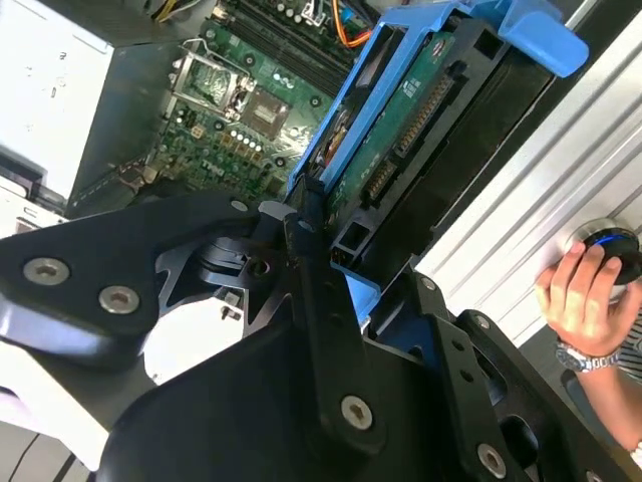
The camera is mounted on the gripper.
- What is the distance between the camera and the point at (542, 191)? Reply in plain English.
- From where the picture was taken, the point at (542, 191) is about 44.6cm away.
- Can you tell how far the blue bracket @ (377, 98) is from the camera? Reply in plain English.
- The scene depth at the blue bracket @ (377, 98) is 13.9cm.
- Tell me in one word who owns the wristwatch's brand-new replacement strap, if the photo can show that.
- Unknown
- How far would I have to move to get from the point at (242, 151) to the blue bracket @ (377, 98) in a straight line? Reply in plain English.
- In the real scene, the point at (242, 151) and the blue bracket @ (377, 98) are separated by 31.1cm, point to point.
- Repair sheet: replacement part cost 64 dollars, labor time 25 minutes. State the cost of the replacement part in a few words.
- 64 dollars
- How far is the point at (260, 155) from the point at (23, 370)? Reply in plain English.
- The distance separating the point at (260, 155) and the point at (23, 370) is roughly 37.9cm.
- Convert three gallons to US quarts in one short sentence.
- Three US gallons equal 12 US quarts.
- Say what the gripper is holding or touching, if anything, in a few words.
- Apparently the blue drive holder
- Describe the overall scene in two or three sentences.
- A black robotic gripper reaches into an opened computer, where a green circuit board and a hard drive in a blue plastic holder are visible. The computer sits beside a surface of silvery metal profiles. On the right, a person wearing a wristwatch rests a hand on a round black device.
